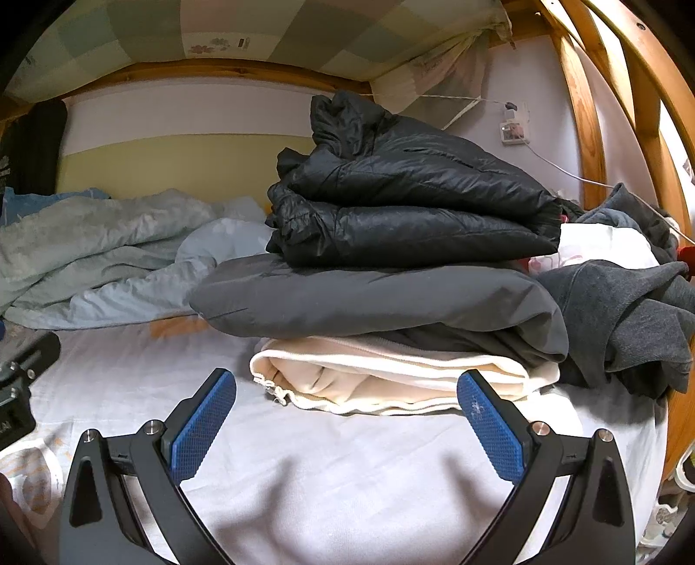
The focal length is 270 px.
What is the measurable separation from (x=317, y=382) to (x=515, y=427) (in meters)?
0.203

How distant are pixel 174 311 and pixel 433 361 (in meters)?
0.463

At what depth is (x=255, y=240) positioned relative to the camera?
577 mm

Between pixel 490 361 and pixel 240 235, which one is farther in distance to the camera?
pixel 240 235

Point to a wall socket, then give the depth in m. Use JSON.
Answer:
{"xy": [513, 131], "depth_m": 0.604}

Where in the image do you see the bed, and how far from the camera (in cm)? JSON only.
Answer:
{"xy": [348, 477], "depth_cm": 16.9}

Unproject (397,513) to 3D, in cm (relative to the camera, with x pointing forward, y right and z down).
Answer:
(13.5, 3.7, 15.2)

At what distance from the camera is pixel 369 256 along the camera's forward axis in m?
0.203

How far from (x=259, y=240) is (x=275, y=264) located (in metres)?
0.360

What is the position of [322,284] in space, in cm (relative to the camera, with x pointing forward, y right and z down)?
(20.3, -1.6, -0.6)

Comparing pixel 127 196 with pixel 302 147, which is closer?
pixel 127 196

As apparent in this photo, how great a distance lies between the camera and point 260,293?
0.221 meters

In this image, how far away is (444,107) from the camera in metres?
0.716

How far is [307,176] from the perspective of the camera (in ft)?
0.675

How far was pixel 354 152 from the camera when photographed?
22.1cm

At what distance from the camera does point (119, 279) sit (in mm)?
481

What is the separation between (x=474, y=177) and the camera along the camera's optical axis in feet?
0.591

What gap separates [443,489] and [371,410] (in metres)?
0.107

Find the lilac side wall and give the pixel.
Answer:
(542, 87)

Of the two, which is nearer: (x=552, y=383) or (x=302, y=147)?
(x=552, y=383)
